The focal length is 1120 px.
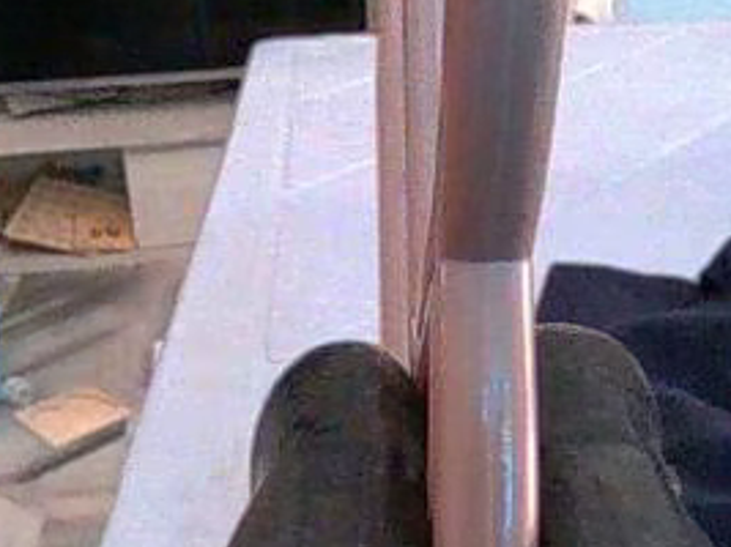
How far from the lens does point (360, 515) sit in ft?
0.225

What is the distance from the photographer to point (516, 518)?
68 millimetres

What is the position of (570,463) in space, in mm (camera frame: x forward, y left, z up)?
(73, -13, -13)

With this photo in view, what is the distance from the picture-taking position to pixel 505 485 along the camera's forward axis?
2.70 inches

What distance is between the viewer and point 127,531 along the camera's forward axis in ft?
0.873

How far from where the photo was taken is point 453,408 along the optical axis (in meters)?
0.072

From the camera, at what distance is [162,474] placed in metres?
0.287

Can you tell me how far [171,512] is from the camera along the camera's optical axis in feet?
0.893

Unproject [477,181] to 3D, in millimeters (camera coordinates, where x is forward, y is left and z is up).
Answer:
(73, -7, 6)

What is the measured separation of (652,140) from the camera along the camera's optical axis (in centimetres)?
53.0

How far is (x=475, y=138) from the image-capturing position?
7.2 centimetres
